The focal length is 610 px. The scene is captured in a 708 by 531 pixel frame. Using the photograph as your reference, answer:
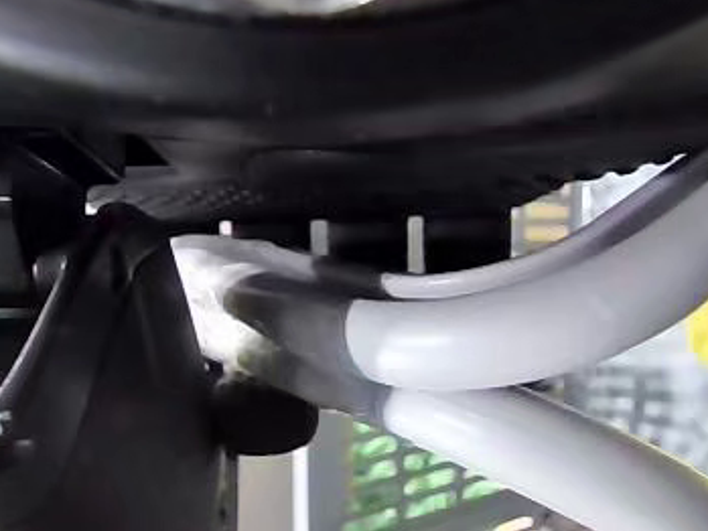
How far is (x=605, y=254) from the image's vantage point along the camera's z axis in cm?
6.8

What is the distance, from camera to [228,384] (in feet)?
0.288

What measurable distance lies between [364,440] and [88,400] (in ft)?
0.868

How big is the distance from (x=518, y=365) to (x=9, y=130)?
0.187 feet

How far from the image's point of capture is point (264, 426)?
0.088 m

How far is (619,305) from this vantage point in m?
0.066

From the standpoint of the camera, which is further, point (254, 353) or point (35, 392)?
point (254, 353)

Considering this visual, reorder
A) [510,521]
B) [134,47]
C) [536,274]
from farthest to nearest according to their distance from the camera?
1. [510,521]
2. [536,274]
3. [134,47]

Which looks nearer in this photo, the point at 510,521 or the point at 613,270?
the point at 613,270

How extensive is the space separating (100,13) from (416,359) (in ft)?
0.155

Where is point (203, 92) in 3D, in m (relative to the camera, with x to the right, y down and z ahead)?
(-0.012, -0.014, 0.050)

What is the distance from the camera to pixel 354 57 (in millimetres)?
51

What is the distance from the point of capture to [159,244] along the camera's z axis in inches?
2.83

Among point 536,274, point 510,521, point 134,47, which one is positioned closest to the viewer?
point 134,47

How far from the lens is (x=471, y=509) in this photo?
32.8 cm

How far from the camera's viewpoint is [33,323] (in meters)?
0.061

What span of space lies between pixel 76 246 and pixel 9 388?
0.057 ft

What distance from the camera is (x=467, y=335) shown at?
6.9cm

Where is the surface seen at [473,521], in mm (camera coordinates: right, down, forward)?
(63, 138, 336)

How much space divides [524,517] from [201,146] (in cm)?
32.5

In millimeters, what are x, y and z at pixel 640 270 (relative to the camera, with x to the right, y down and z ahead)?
(28, 1, 66)

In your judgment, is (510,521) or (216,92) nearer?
(216,92)

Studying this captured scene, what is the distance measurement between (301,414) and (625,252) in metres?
0.047
